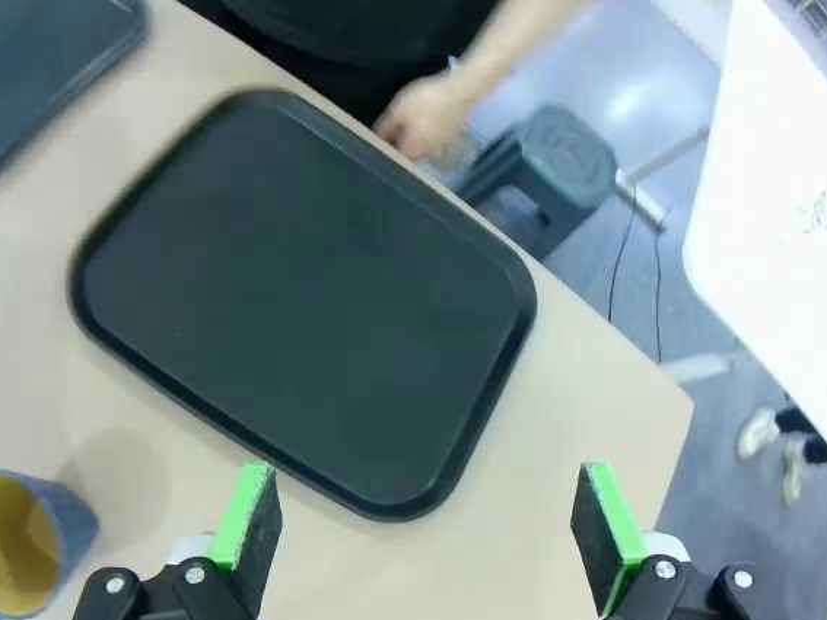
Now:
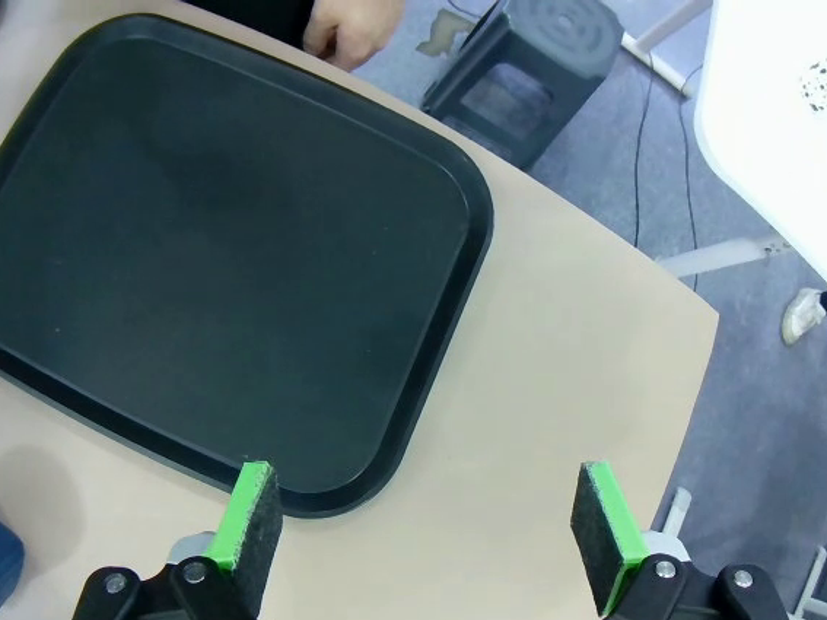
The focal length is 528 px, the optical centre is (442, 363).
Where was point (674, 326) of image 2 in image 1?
[659, 407]
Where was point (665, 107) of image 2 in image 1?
[643, 238]
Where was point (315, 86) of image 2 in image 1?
[412, 184]
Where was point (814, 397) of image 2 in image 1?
[765, 511]
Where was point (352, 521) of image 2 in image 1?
[408, 532]
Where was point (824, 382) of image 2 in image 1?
[775, 497]
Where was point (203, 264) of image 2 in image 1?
[315, 306]
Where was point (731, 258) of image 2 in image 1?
[698, 370]
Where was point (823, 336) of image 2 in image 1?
[775, 454]
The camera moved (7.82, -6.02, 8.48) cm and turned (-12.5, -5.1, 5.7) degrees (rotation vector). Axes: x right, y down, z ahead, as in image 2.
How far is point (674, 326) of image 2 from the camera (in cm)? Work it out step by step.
In image 1: (659, 407)
Lens distortion: too large to triangulate
Depth by eye ~ 41.8 cm
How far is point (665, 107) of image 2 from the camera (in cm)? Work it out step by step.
In image 1: (643, 238)
Lens distortion: too large to triangulate
Depth by eye ~ 153.4 cm
